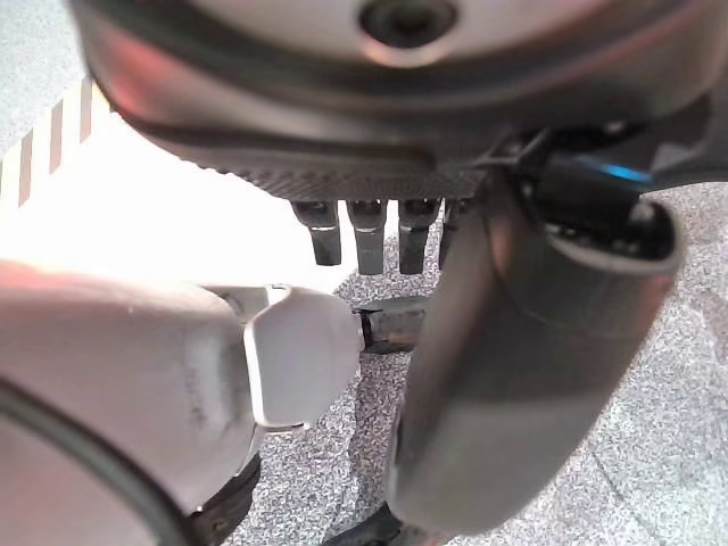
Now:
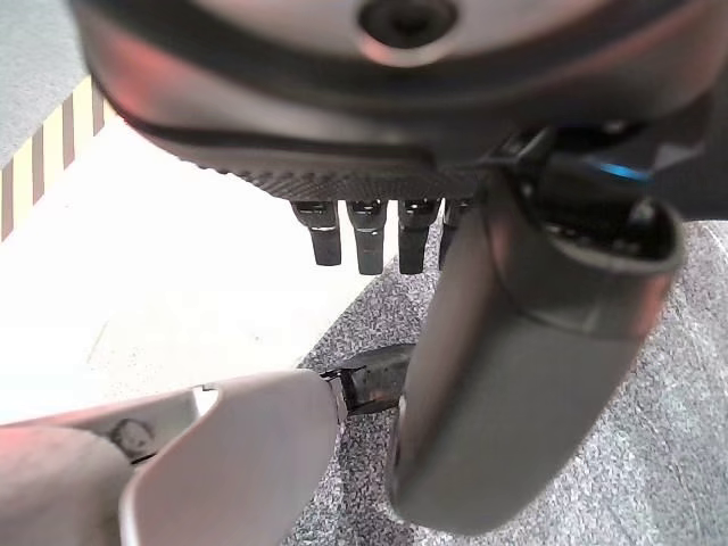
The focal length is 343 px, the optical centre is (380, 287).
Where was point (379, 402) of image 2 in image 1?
[391, 342]
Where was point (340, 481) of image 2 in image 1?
[351, 410]
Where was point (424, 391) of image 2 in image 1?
on the gripper
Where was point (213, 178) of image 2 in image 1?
hidden
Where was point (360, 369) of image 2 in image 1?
[376, 311]
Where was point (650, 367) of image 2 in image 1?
hidden
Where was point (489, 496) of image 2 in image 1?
on the gripper
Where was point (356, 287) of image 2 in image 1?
hidden
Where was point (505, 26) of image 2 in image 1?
on the gripper
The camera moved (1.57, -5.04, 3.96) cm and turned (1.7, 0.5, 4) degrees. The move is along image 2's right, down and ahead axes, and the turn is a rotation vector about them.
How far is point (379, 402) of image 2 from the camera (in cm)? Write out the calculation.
Match in image 1: (391, 342)
Lens distortion: small
Without the rotation = (391, 342) rotated by (-1.7, -0.5, -4) degrees = (392, 352)
Disparity in y = 352 - 402 = -50 px
Pixels from centre = 352 - 287 = 65 px
Depth = (focal length * move down - pixels from centre * move ahead) / disparity = (343 * (-5.04) - 65 * 3.96) / (-50) = (-1728.72 - 257.4) / (-50) = -1986.12 / (-50) = 39.7 cm
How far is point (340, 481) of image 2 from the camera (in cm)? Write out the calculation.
Match in image 1: (351, 410)
Lens distortion: small
Without the rotation = (351, 410) rotated by (-1.7, -0.5, -4) degrees = (357, 424)
Disparity in y = 424 - 481 = -57 px
Pixels from centre = 424 - 287 = 137 px
Depth = (focal length * move down - pixels from centre * move ahead) / disparity = (343 * (-5.04) - 137 * 3.96) / (-57) = (-1728.72 - 542.52) / (-57) = -2271.24 / (-57) = 39.8 cm
